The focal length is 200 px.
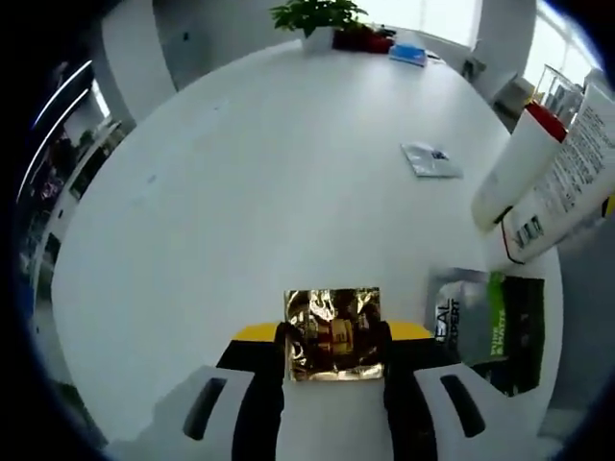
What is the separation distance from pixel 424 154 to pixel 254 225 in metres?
0.20

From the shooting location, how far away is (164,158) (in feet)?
0.80

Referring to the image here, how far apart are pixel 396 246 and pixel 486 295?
9.1 cm

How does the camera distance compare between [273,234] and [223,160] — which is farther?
[223,160]

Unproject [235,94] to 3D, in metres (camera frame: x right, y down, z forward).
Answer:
(-0.207, -0.323, 0.345)

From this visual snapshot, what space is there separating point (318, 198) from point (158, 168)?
0.931 feet

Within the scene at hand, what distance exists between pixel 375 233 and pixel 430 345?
0.328 ft

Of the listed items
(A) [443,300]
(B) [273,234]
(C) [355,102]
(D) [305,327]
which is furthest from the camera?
(C) [355,102]

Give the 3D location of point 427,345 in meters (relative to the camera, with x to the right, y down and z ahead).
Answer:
(0.044, 0.047, 0.072)

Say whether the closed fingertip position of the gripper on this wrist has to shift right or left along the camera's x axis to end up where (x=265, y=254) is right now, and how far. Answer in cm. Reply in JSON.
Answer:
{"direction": "left", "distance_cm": 4.5}

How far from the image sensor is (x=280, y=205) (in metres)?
0.18

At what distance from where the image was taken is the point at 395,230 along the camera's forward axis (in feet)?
0.52

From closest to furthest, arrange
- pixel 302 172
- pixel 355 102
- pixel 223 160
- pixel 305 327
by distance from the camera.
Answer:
1. pixel 305 327
2. pixel 302 172
3. pixel 223 160
4. pixel 355 102

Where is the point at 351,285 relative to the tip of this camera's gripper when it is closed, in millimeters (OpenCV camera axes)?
(19, -16, 15)

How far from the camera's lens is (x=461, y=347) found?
108mm

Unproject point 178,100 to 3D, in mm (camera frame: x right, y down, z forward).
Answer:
(-517, -474, 441)

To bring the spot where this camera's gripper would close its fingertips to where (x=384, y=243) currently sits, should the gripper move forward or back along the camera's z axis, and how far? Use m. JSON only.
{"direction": "forward", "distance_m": 0.030}

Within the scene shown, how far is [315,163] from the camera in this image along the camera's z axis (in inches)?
7.89

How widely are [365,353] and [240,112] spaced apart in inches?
14.80

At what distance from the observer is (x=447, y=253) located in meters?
0.15

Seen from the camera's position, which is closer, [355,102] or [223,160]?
[223,160]

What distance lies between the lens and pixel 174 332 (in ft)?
0.40

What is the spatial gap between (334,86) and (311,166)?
0.25 meters

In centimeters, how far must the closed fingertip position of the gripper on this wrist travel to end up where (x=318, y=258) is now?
4.3

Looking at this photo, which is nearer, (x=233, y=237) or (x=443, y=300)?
(x=443, y=300)

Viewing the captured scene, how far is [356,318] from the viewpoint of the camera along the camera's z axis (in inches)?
4.16

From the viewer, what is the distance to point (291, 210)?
172 millimetres
